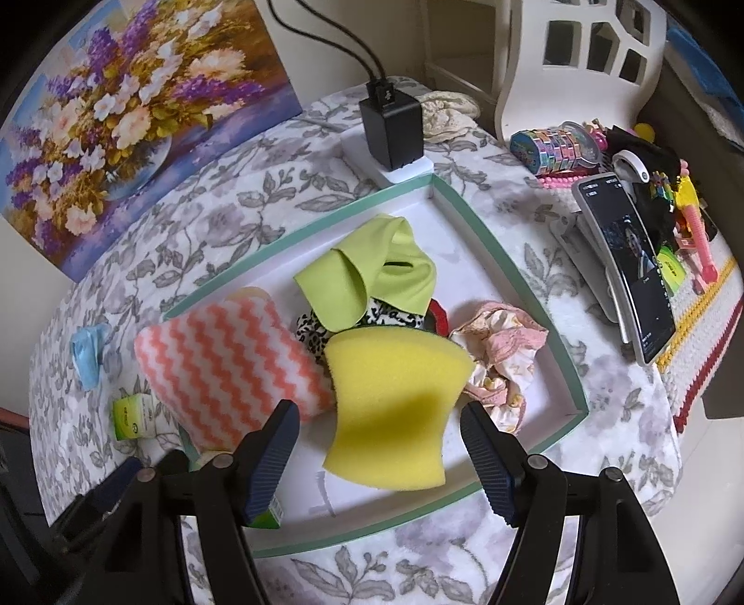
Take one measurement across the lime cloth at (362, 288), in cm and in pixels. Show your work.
True size: about 7.8 cm
Edges: (318, 316), (422, 251)
Size in the image = sqrt((422 - 318)^2 + (316 - 251)^2) = 123 px
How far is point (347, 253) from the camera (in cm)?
16.2
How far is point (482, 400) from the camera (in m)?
0.16
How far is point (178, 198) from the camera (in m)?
0.33
